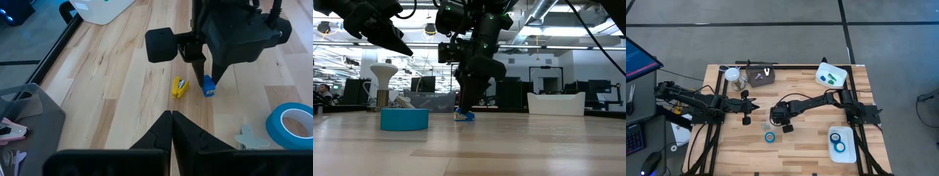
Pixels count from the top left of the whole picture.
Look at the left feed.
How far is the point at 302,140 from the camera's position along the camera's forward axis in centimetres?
19.4

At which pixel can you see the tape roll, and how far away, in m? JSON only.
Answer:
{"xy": [292, 125], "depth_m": 0.228}

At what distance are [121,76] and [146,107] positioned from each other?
103 millimetres

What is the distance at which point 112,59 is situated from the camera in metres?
0.390

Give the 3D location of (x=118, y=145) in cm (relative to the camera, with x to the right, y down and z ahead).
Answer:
(-6.4, 9.2, 26.1)

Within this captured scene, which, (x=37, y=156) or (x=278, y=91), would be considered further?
(x=278, y=91)

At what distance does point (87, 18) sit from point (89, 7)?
0.200 ft

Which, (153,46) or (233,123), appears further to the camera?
(233,123)

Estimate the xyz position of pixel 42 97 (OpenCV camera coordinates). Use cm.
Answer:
(-19.3, 1.3, 26.3)

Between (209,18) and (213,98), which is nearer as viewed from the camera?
(209,18)

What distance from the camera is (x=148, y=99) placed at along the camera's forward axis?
0.990 ft

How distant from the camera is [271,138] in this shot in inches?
8.80

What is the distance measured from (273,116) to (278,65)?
12.7cm

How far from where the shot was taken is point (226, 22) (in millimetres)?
156

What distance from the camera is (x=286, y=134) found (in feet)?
0.660

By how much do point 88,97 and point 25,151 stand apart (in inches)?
5.62

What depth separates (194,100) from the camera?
0.283m

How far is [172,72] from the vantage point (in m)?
0.330
